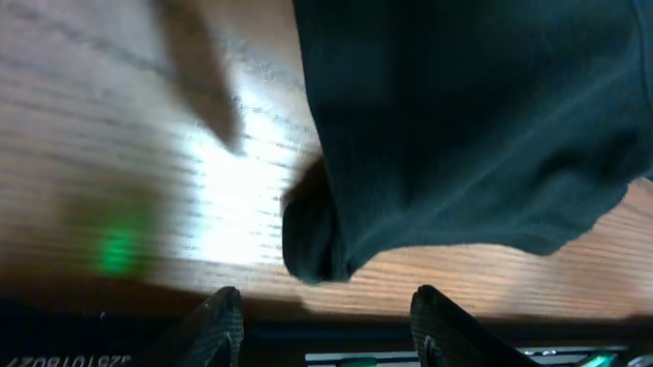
depth of pixel (472, 137)
Reply in plain English.
Answer:
About 118 millimetres from the camera.
Along the viewing direction, how far away is pixel (386, 277)? Reply in plain English.
Answer:
Maybe 178 millimetres.
From this vantage point, how far off is pixel (596, 33)? Reply in plain English.
Answer:
Around 112 millimetres.
I need the actual distance from pixel (472, 137) to pixel (614, 350), not the on-screen one. Reply in plain English.
Answer:
My estimate is 304 millimetres.
Along the viewing direction, how far away is pixel (301, 197)? Reply in plain English.
Answer:
About 132 millimetres.
Is it pixel (614, 350) or pixel (164, 287) that's closer to the camera? Reply in plain English.
Answer:
Pixel (164, 287) is in front.
Compute the depth of pixel (604, 167) in camera coordinates. Reply in plain English.
Answer:
148 millimetres from the camera.
